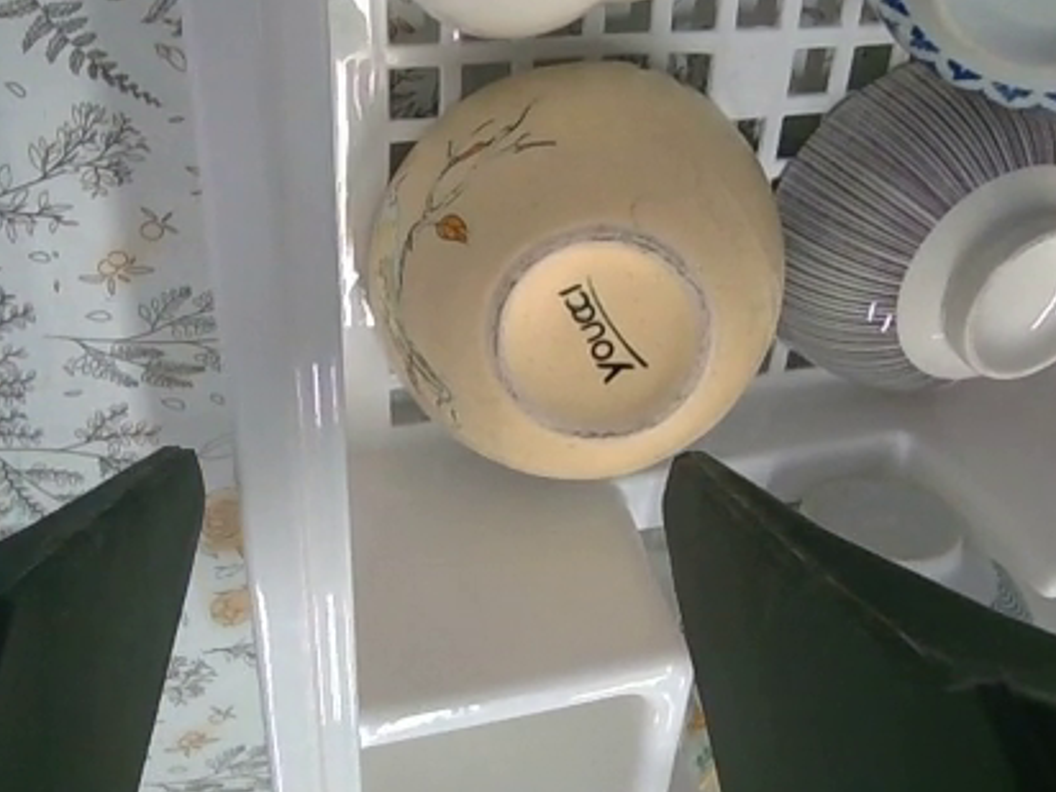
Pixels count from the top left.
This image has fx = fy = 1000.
Measure the width of the tan bowl from the image. approx. 9.9 centimeters
Tell me which of the dish rack and the tan bowl is more distant from the lens. the dish rack
Length of the straight line joining the dish rack @ (475, 660) and the tan bowl @ (577, 249)? approx. 11.4 centimeters
